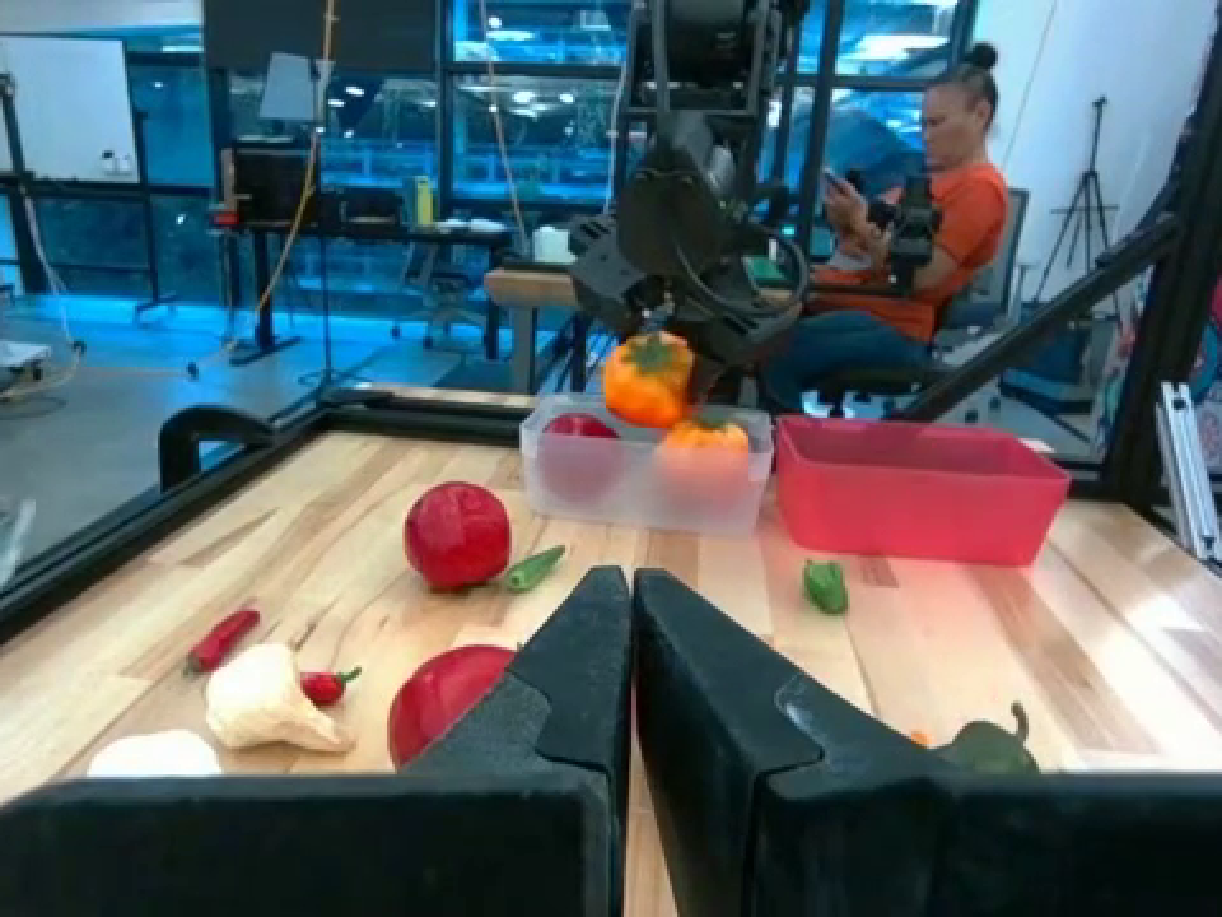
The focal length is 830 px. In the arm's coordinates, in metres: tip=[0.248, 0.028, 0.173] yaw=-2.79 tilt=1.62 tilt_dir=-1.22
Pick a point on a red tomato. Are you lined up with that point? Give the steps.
Red tomato: pixel (451, 683)
Where the gripper would land if lowered vertically: below the image
Error right in the image ≈ -0.042 m
Error up in the image ≈ 0.174 m
Image right, in the arm's axes = (cos(yaw), sin(yaw)) = (cos(-2.79), sin(-2.79)) = (-0.939, -0.344)
Image up, in the arm's axes = (-sin(yaw), cos(yaw)) = (0.344, -0.939)
Move = error right × image right + error up × image up = -0.042 × (-0.939, -0.344) + 0.174 × (0.344, -0.939) = (0.099, -0.149) m
Target = tip + move = (0.248, 0.028) + (0.099, -0.149) = (0.347, -0.121) m
Distance to move = √(0.099² + (-0.149)²) = 0.179 m
Lined up (within 0.02 m)? 0.179 ≥ 0.02, so no
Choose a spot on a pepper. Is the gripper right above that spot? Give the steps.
Pepper: pixel (530, 571)
Where the gripper would land if lowered vertically: below the image
Error right in the image ≈ -0.015 m
Error up in the image ≈ 0.377 m
Image right, in the arm's axes = (cos(yaw), sin(yaw)) = (cos(-2.79), sin(-2.79)) = (-0.939, -0.344)
Image up, in the arm's axes = (-sin(yaw), cos(yaw)) = (0.344, -0.939)
Move = error right × image right + error up × image up = -0.015 × (-0.939, -0.344) + 0.377 × (0.344, -0.939) = (0.144, -0.349) m
Target = tip + move = (0.248, 0.028) + (0.144, -0.349) = (0.392, -0.321) m
Distance to move = √(0.144² + (-0.349)²) = 0.378 m
Lined up (within 0.02 m)? 0.378 ≥ 0.02, so no
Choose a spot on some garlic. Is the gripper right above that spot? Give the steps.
Garlic: pixel (258, 709)
Where the gripper would land if lowered vertically: below the image
Error right in the image ≈ -0.127 m
Error up in the image ≈ 0.205 m
Image right, in the arm's axes = (cos(yaw), sin(yaw)) = (cos(-2.79), sin(-2.79)) = (-0.939, -0.344)
Image up, in the arm's axes = (-sin(yaw), cos(yaw)) = (0.344, -0.939)
Move = error right × image right + error up × image up = -0.127 × (-0.939, -0.344) + 0.205 × (0.344, -0.939) = (0.190, -0.149) m
Target = tip + move = (0.248, 0.028) + (0.190, -0.149) = (0.438, -0.121) m
Distance to move = √(0.190² + (-0.149)²) = 0.241 m
Lined up (within 0.02 m)? 0.241 ≥ 0.02, so no
